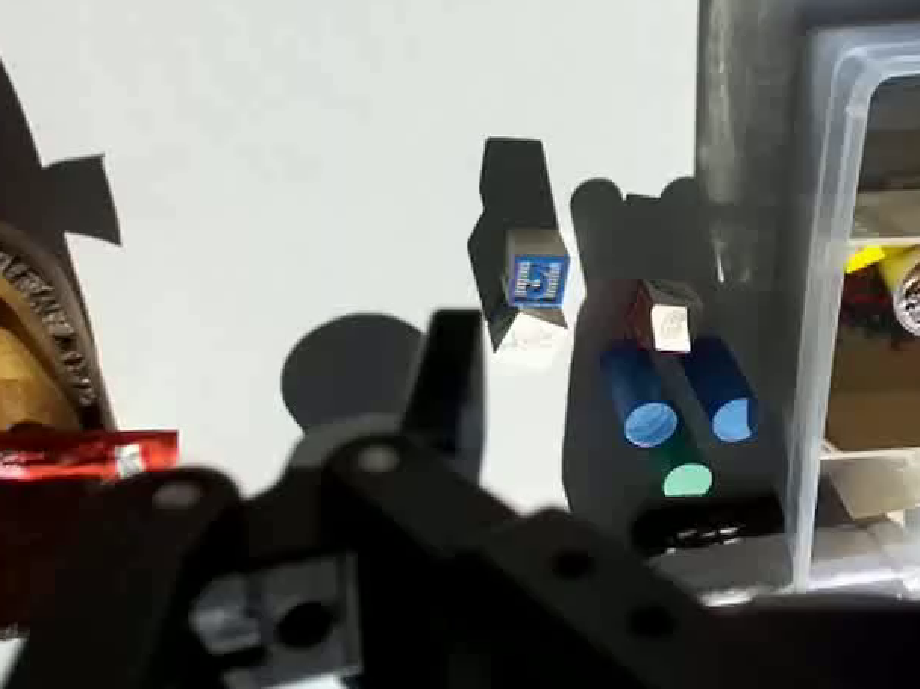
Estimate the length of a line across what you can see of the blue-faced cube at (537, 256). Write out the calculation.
True size: about 4.0 cm
Edges: (534, 306), (539, 229)
Apparent size = sqrt((539 - 534)^2 + (306 - 229)^2) = 77 px
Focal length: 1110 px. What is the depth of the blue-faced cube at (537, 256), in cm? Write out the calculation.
Distance from the camera = focal length * true size / apparent size = 1110 * 4.0 / 77 = 57.7 cm
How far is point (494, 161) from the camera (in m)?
0.56
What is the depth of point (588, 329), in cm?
62.7
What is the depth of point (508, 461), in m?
0.66
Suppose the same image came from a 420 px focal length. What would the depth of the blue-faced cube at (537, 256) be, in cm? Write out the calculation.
Distance from the camera = focal length * true size / apparent size = 420 * 4.0 / 77 = 21.8 cm
